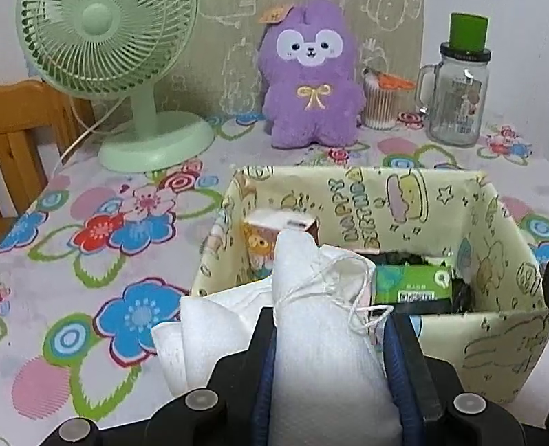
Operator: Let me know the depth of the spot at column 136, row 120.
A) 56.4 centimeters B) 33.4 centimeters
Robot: A) 56.4 centimeters
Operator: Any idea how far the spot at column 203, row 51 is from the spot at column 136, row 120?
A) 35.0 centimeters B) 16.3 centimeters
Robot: B) 16.3 centimeters
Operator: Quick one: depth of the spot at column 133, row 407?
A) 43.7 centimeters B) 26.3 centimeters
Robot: B) 26.3 centimeters
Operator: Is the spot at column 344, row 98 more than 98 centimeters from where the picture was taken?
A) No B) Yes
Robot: A) No
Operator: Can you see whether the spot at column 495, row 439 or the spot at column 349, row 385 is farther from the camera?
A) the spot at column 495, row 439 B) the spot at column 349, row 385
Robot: B) the spot at column 349, row 385
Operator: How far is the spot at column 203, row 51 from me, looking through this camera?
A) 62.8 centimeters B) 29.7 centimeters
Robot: A) 62.8 centimeters
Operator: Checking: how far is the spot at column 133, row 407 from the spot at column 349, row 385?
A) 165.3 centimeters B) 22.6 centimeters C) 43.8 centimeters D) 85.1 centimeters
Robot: B) 22.6 centimeters
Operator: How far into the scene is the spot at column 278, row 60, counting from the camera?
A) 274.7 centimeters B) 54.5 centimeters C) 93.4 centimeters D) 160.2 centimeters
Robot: B) 54.5 centimeters
